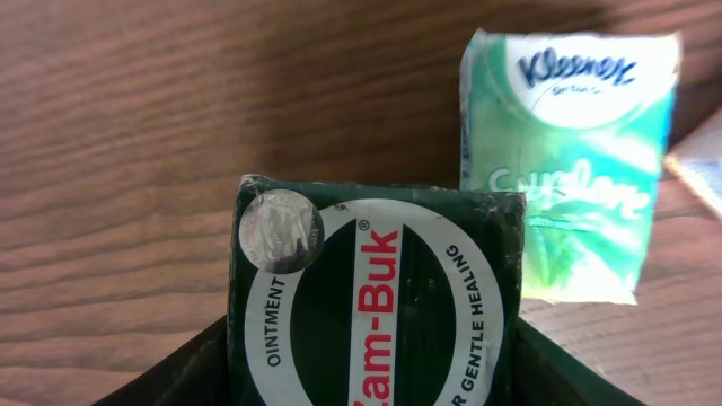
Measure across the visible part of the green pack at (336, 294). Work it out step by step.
True size: about 6.1 cm
Edges: (230, 289), (517, 304)
Apparent size = sqrt((517 - 230)^2 + (304 - 289)^2) = 287 px
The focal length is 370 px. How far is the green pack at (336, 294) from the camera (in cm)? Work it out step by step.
Distance = focal length * true size / apparent size = 370 * 6.1 / 287 = 7.9 cm
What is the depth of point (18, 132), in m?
0.15
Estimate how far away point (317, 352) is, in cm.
7.6
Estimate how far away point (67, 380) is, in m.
0.16
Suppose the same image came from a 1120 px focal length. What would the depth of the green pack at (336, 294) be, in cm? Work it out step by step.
Distance = focal length * true size / apparent size = 1120 * 6.1 / 287 = 23.8 cm
